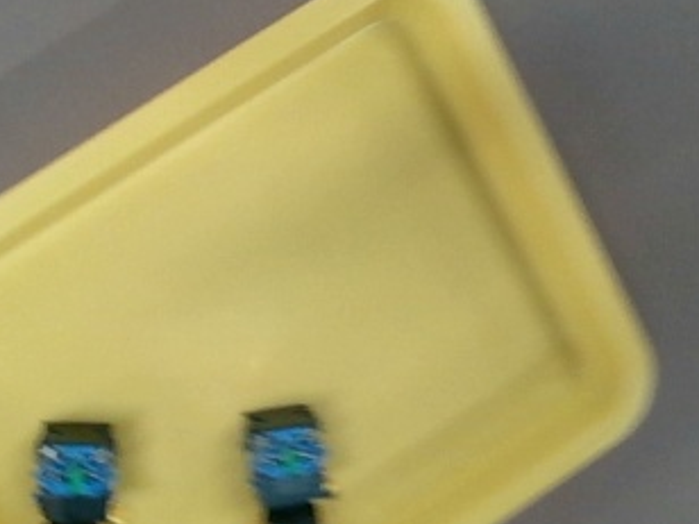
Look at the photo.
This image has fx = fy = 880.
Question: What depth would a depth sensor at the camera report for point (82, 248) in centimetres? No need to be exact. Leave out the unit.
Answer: 39

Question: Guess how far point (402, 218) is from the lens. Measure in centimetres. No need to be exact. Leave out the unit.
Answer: 43

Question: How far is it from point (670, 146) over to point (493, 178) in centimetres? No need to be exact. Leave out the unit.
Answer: 10

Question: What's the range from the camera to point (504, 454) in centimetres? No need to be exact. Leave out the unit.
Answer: 47

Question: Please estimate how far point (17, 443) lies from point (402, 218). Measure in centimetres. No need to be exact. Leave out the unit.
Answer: 21

